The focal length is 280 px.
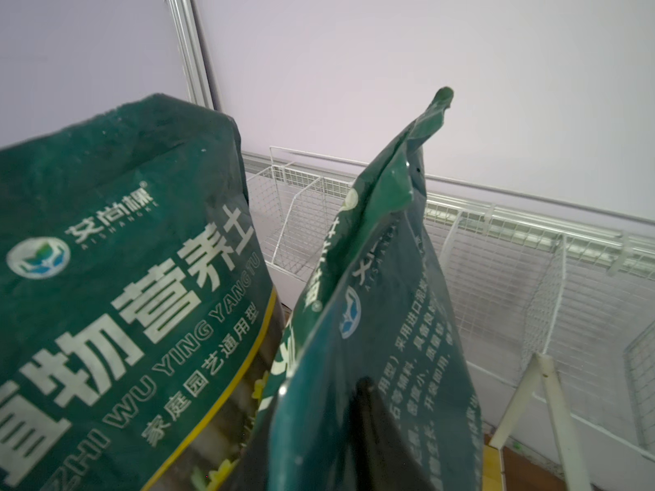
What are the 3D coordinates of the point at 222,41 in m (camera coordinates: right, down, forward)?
(-0.201, -0.365, 0.518)

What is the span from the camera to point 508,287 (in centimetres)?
41.1

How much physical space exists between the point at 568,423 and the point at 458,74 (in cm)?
32.3

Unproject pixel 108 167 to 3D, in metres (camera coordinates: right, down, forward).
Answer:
(-0.113, -0.038, 0.140)

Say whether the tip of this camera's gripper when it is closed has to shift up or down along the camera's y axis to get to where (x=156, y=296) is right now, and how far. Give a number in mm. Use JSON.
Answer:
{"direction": "up", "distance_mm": 23}

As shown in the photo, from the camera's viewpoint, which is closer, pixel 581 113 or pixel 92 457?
pixel 92 457

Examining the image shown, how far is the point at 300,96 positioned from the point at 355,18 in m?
0.143

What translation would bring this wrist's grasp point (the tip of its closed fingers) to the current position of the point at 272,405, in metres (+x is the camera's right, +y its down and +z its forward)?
(-0.014, -0.010, -0.024)

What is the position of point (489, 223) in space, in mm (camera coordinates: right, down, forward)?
(203, -26, 348)

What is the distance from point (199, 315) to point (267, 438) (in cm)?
12.2

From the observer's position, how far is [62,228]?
125mm

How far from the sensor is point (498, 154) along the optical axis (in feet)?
1.070

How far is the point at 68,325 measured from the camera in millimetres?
123

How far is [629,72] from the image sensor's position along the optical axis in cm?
23.6

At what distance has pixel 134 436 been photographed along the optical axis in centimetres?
13.9

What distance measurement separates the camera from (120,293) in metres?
0.137

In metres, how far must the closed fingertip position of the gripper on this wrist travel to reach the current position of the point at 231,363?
0.107

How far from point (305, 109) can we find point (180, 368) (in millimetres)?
428

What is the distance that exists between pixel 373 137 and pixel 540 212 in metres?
0.234

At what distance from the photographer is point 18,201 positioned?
11.6cm

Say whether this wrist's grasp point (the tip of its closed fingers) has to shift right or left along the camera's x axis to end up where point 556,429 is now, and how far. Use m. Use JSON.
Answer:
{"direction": "right", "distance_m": 0.149}

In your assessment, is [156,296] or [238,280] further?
[238,280]

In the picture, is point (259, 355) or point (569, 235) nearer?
point (259, 355)

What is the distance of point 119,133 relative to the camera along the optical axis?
0.475 ft

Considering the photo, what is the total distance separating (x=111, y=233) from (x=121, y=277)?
0.068 ft

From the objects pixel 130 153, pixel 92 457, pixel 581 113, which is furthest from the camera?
pixel 581 113

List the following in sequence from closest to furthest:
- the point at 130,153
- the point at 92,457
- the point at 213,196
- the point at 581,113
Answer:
the point at 92,457 → the point at 130,153 → the point at 213,196 → the point at 581,113
